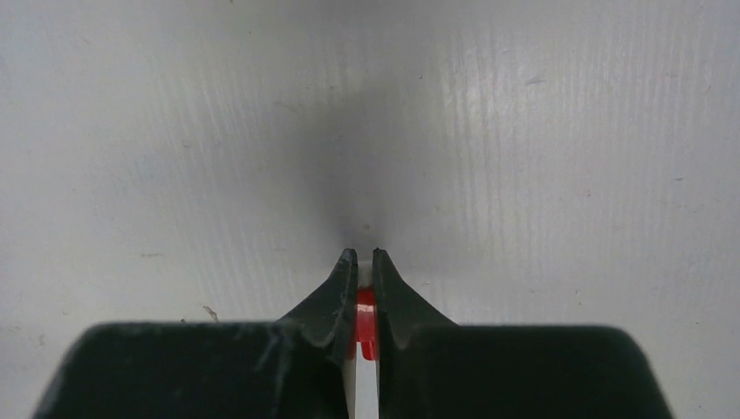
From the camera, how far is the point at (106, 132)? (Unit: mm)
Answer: Close to 148 mm.
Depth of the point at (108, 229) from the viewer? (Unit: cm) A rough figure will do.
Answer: It's roughly 16 cm from the lens.
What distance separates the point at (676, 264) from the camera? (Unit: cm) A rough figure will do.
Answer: It's 15 cm away.
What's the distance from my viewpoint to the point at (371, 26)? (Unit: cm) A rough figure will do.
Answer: Looks like 13 cm.
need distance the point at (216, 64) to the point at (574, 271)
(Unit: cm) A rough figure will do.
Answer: They're about 16 cm apart.
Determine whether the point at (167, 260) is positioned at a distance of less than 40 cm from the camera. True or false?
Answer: True.
